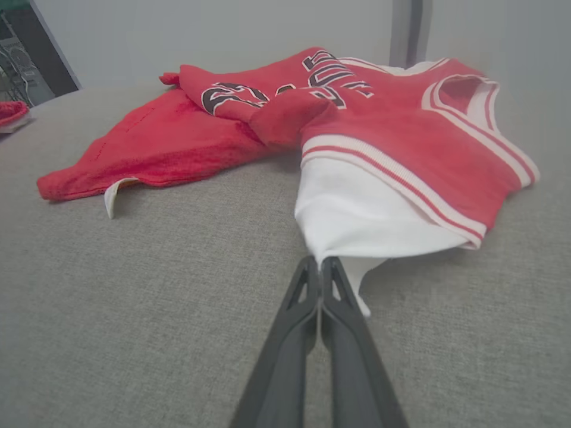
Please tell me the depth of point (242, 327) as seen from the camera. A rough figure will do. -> 0.14 meters
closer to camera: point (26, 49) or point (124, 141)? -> Point (124, 141)
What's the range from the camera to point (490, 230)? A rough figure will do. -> 0.15 meters
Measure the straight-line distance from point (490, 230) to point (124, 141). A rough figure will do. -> 0.29 meters
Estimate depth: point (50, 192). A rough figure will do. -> 0.23 meters
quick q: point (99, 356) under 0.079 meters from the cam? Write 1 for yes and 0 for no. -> 0
